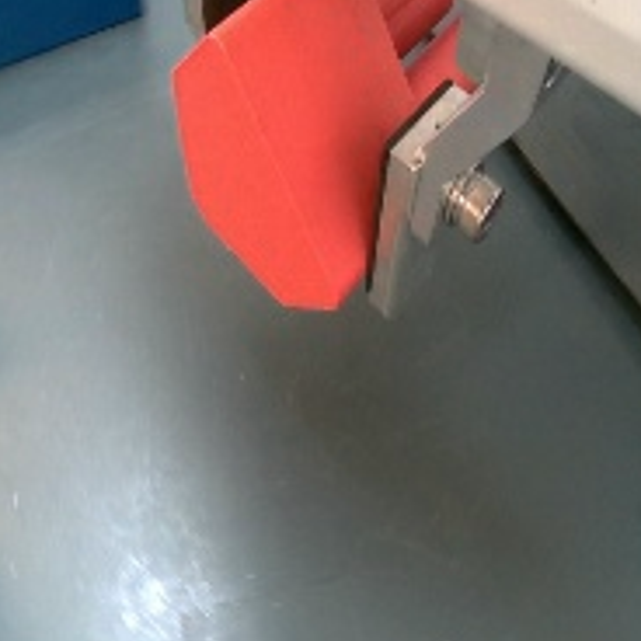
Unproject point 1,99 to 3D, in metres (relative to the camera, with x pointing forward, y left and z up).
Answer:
(0.237, 0.146, 0.076)

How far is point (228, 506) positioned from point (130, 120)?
142 millimetres

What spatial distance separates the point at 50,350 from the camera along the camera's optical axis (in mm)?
190

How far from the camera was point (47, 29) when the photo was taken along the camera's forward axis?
9.68 inches

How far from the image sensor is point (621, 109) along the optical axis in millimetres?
221

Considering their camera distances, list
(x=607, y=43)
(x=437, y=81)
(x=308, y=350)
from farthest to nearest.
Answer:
(x=308, y=350) → (x=437, y=81) → (x=607, y=43)

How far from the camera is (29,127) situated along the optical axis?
231 mm

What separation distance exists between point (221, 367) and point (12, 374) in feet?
0.241

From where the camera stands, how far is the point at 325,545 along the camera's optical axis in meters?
0.174

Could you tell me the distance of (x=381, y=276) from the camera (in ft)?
0.428

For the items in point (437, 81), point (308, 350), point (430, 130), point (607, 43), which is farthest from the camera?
point (308, 350)

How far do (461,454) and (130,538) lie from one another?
11.2cm

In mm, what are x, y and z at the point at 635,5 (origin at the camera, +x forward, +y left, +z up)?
(62, -35, 27)

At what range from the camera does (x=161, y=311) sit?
0.201 metres

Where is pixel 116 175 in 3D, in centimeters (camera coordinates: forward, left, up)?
(22.5, 8.7, 4.6)

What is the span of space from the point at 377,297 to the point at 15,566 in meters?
0.125

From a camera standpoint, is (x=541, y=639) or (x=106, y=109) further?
(x=106, y=109)

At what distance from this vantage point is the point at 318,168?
0.123 meters

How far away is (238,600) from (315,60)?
0.118m

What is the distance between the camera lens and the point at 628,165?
218 millimetres

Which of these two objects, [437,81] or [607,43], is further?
[437,81]

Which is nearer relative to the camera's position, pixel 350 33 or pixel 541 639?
pixel 350 33

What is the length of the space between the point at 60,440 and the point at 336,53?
130mm
